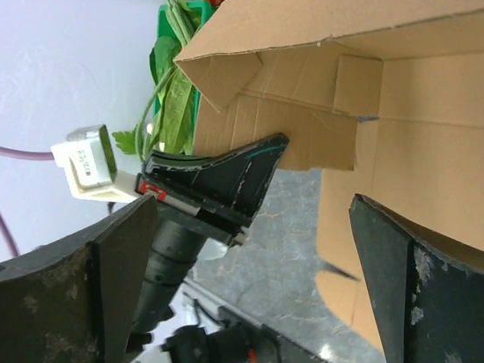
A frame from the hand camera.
Prompt: quick check: the brown corrugated cardboard box located at (420, 39) left or right of the tool tip
A. left
B. right
Response: B

Prompt: Is the brown corrugated cardboard box located at (420, 39) still farther away than 7 cm along the line the tool tip is pointing?
A. No
B. Yes
Response: B

